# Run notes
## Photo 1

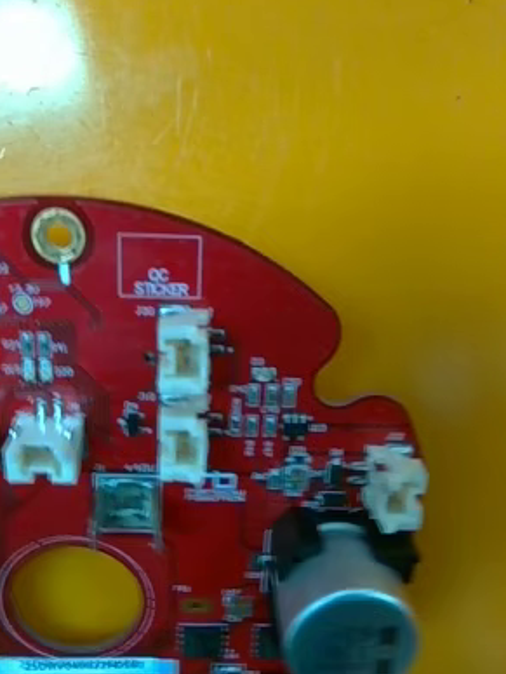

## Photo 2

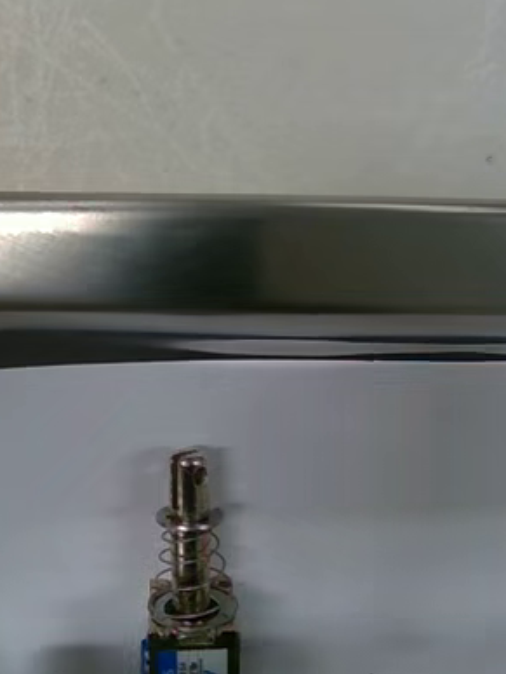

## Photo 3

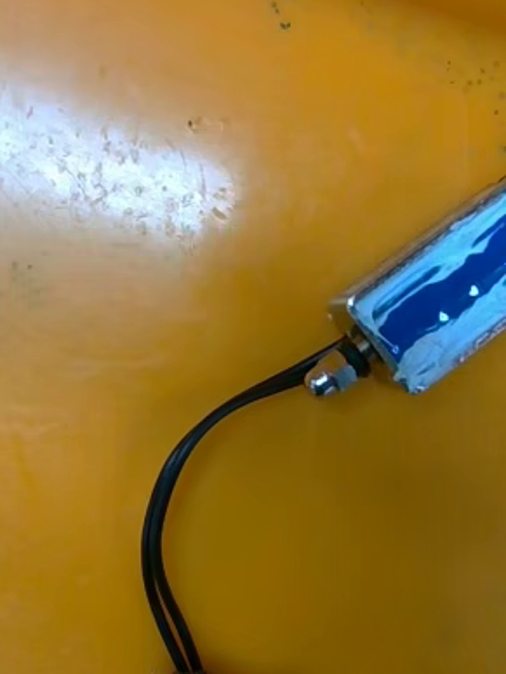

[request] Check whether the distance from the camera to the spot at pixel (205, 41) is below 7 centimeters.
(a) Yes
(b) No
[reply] b
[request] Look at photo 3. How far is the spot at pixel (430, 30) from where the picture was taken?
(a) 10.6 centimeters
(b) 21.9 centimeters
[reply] a
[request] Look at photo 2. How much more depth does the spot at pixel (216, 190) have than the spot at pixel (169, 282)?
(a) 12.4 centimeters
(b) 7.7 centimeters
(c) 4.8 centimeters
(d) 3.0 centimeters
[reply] d
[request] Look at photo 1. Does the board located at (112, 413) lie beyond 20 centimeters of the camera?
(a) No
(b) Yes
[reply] a
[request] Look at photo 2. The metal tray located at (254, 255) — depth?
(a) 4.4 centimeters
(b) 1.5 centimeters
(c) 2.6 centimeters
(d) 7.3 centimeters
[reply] d
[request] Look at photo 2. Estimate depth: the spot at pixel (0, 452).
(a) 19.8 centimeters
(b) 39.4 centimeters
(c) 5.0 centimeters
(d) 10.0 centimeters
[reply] d
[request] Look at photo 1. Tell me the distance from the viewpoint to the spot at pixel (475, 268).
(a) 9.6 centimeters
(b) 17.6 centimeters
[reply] a
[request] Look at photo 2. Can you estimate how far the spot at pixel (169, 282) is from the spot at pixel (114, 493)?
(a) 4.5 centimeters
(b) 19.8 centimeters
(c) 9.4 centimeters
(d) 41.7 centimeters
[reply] a
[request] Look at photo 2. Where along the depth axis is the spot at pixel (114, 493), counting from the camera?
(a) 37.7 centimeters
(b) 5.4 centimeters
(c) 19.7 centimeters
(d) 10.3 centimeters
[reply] d
